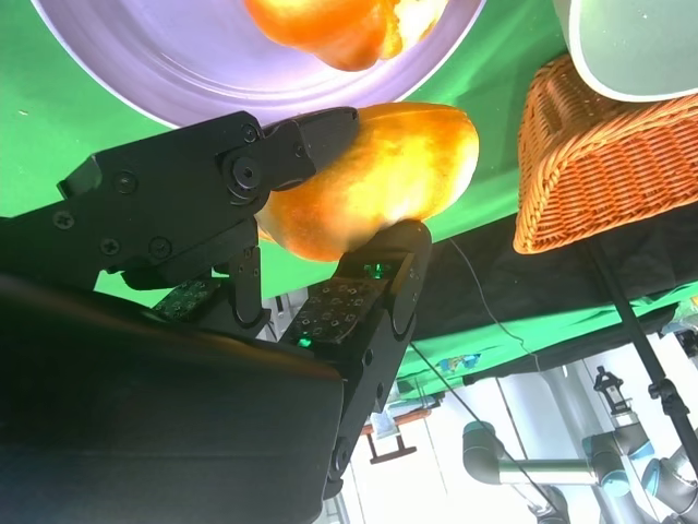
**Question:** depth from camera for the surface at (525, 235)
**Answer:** Approximately 34.3 cm

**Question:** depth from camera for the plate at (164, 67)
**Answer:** Approximately 19.9 cm

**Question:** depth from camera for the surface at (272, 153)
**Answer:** Approximately 11.9 cm

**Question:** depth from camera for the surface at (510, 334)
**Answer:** Approximately 84.0 cm

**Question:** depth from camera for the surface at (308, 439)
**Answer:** Approximately 9.4 cm

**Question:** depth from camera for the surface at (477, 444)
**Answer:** Approximately 137.3 cm

